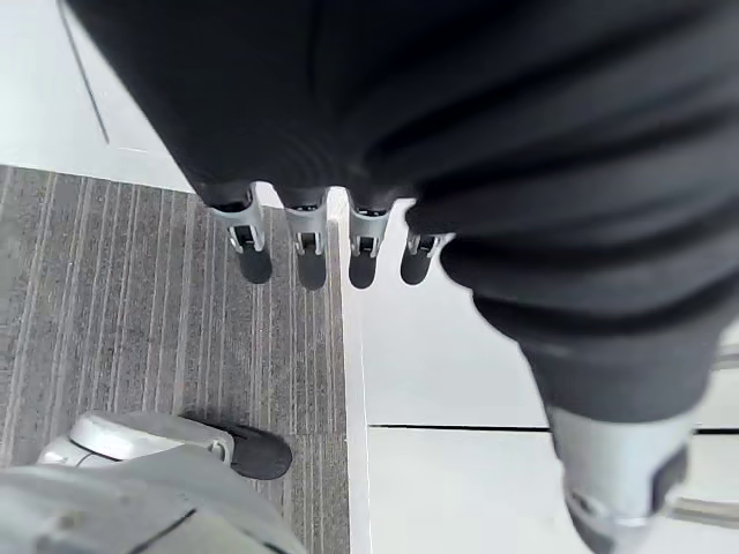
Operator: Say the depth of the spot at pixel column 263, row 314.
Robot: about 59.8 centimetres
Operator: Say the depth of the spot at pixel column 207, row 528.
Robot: about 14.9 centimetres
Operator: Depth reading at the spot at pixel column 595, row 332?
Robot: about 6.4 centimetres
